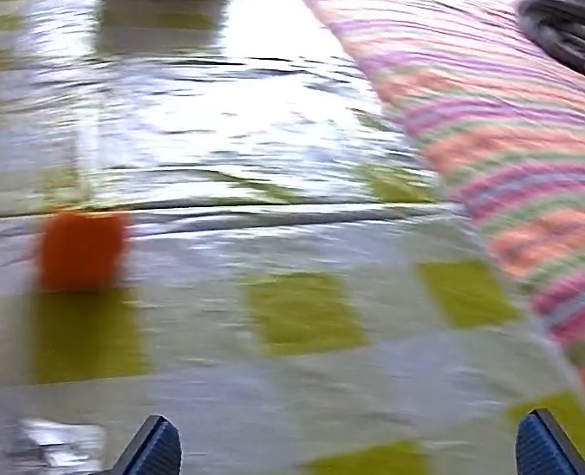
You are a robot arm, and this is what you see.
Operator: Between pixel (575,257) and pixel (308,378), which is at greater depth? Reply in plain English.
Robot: Pixel (575,257), by depth.
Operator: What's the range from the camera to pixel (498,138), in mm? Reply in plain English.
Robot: 507 millimeters, roughly.
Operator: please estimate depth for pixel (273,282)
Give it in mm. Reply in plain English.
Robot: Close to 296 millimeters.
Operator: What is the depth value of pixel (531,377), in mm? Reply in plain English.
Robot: Pixel (531,377) sits about 278 millimeters away.
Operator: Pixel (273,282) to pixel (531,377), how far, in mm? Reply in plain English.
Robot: They're about 159 millimeters apart.
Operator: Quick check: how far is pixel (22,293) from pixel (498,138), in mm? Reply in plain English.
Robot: About 452 millimeters.
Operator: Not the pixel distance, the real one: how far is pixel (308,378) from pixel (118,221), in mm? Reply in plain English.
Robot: Close to 123 millimeters.
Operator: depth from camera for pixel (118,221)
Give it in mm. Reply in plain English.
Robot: The depth is 262 millimeters.
